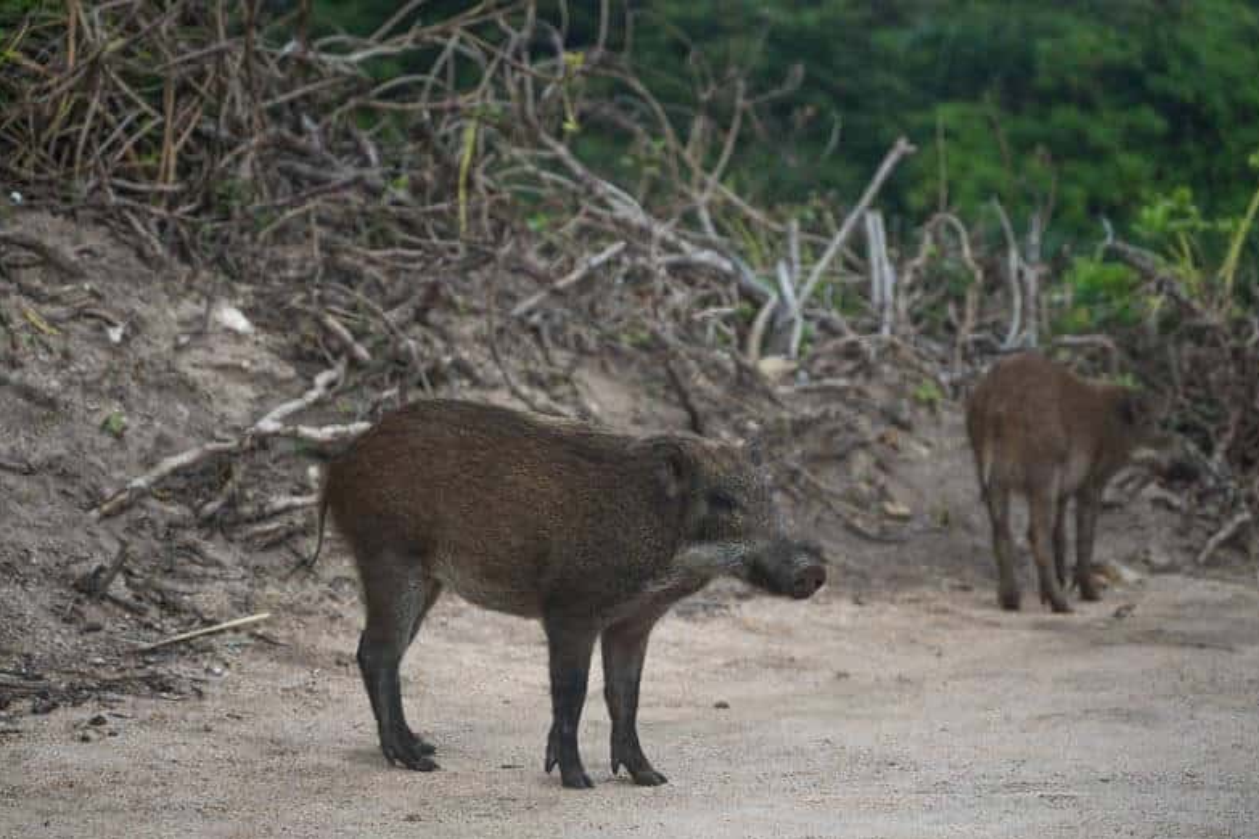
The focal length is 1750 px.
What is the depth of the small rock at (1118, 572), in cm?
1128.9
